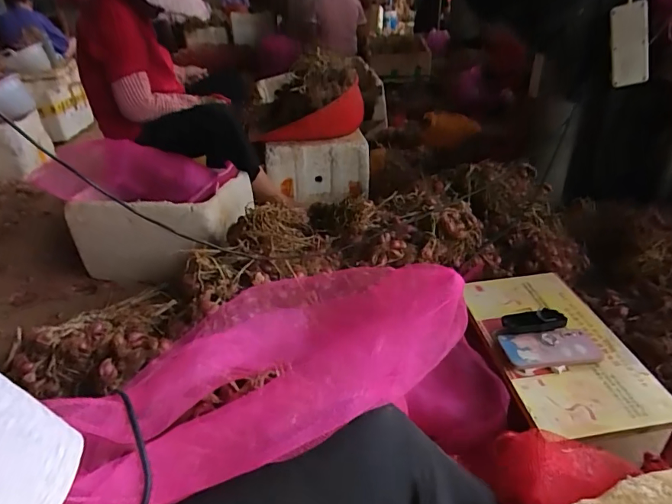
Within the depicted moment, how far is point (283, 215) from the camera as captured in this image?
3.591 ft

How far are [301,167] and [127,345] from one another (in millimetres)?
835

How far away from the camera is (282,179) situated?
5.140 feet

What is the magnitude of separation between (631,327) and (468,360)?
0.40 metres

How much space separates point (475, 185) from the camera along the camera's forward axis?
1233 millimetres

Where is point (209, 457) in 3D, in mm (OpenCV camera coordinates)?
(-97, 158, 338)

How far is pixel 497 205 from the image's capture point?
1.24 metres

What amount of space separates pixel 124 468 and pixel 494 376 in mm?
627

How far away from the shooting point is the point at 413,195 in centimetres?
124.8

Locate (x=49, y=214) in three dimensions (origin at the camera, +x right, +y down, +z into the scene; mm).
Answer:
(-1248, -165, 1920)

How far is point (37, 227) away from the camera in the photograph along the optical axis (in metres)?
1.82

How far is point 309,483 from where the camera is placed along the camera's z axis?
343 mm

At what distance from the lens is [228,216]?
4.129ft

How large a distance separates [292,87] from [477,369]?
106.1 centimetres

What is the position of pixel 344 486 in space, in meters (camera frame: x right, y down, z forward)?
(0.006, 0.184, 0.345)

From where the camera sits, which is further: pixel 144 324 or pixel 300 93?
pixel 300 93

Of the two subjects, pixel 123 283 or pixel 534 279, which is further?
pixel 123 283

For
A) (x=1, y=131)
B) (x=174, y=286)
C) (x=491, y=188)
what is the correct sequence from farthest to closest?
1. (x=1, y=131)
2. (x=174, y=286)
3. (x=491, y=188)

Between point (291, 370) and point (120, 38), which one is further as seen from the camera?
point (120, 38)

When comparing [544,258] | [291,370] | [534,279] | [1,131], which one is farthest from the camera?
[1,131]

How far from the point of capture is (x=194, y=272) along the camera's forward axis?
99.8 centimetres

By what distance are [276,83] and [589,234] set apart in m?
1.34

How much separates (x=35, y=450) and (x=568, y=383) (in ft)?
2.43
